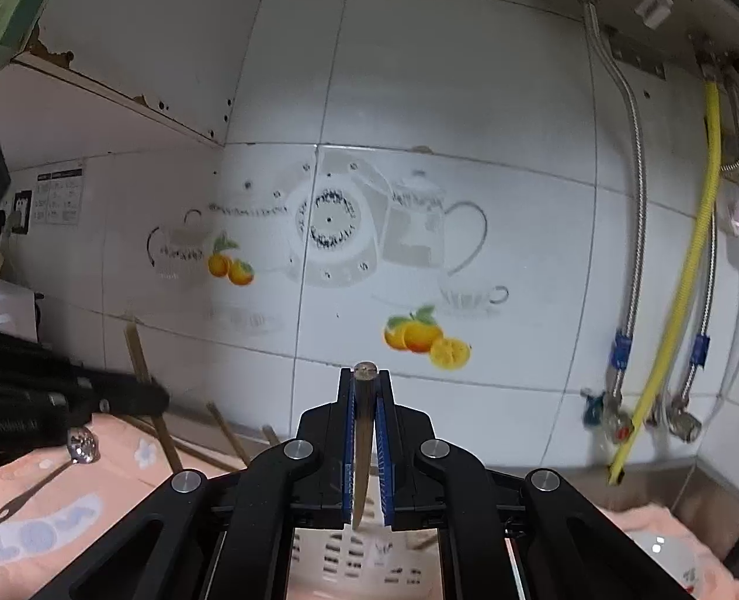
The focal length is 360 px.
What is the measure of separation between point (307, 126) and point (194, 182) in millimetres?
160

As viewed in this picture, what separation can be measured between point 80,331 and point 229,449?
0.336 m

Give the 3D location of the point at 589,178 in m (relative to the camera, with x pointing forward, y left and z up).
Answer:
(0.347, -0.260, 0.140)

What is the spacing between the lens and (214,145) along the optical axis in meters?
0.382

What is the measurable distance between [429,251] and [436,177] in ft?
0.266

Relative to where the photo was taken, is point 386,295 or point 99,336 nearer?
point 386,295

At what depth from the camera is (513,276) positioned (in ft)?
1.226

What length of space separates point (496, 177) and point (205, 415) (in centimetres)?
46.9

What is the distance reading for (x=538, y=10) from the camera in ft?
1.049

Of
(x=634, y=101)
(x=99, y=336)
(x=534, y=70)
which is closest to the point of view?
(x=634, y=101)

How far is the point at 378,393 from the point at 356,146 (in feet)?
1.091

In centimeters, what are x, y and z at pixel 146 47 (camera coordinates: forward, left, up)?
(20.5, 19.0, 21.5)

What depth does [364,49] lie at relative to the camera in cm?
35.6

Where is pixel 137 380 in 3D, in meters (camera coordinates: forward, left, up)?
(0.143, 0.110, -0.039)

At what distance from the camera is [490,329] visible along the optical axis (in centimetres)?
38.4

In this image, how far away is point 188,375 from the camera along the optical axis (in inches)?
17.14

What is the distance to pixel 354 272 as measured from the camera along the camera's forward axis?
0.392 metres

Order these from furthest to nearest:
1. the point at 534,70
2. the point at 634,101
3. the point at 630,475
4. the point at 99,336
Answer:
the point at 99,336, the point at 630,475, the point at 534,70, the point at 634,101

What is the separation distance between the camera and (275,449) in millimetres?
77

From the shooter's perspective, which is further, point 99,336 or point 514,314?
point 99,336

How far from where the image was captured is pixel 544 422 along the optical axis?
0.390 meters

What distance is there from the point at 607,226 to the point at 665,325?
0.521ft
